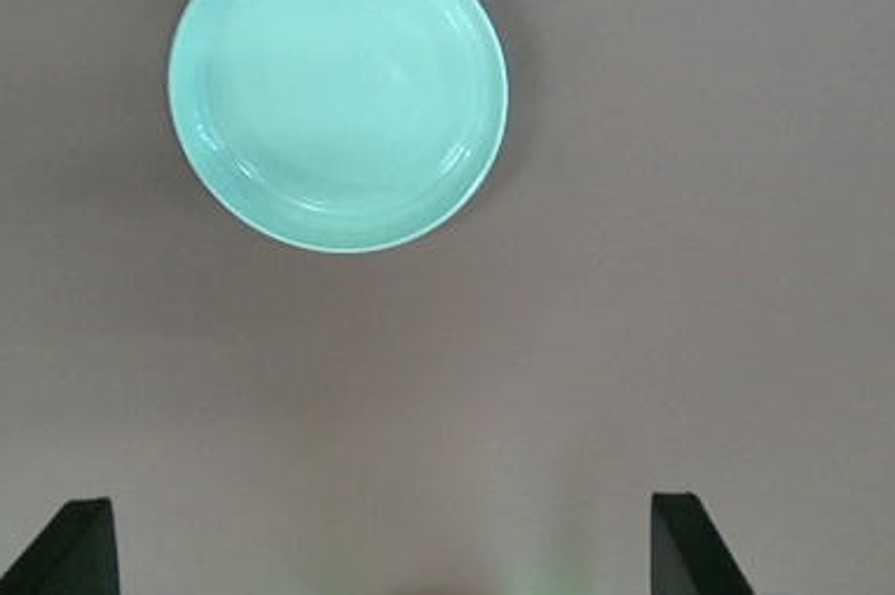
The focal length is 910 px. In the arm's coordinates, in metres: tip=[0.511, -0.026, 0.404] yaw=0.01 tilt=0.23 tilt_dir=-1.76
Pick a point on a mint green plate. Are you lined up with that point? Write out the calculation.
Mint green plate: pixel (340, 90)
Spot straight below the gripper: (447, 57)
Offset right in the image ≈ -0.064 m
Offset up in the image ≈ -0.020 m
Image right, in the arm's axes = (cos(yaw), sin(yaw)) = (cos(0.01), sin(0.01)) = (1.000, 0.010)
Image up, in the arm's axes = (-sin(yaw), cos(yaw)) = (-0.010, 1.000)
Move = offset right * image right + offset up * image up = -0.064 * (1.000, 0.010) + (-0.020) * (-0.010, 1.000) = (-0.064, -0.021) m
New position = tip + move = (0.511, -0.026) + (-0.064, -0.021) = (0.447, -0.047) m
Length of the move = sqrt((-0.064)^2 + (-0.021)^2) = 0.067 m
Lined up (within 0.02 m)? 0.067 >= 0.02, so no
